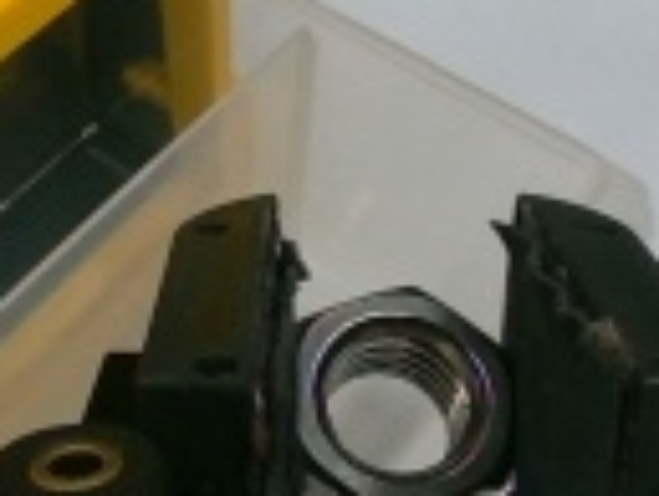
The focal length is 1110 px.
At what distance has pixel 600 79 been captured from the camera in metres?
0.361

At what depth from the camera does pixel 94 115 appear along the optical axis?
0.297m

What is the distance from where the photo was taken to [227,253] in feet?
0.321

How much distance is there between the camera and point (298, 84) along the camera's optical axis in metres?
0.233

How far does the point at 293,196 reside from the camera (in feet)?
0.871

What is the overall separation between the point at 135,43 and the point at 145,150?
0.038 meters

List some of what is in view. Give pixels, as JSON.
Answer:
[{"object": "steel hex nut", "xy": [401, 416]}, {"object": "clear drawer", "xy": [53, 319]}]

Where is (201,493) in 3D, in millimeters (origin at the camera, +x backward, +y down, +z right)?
(-78, 17, -9)

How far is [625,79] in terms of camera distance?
14.23 inches

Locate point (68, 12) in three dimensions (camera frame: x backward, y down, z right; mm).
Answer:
(-266, -57, -63)

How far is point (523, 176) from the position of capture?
0.728 feet

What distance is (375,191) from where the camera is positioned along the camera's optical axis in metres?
0.254
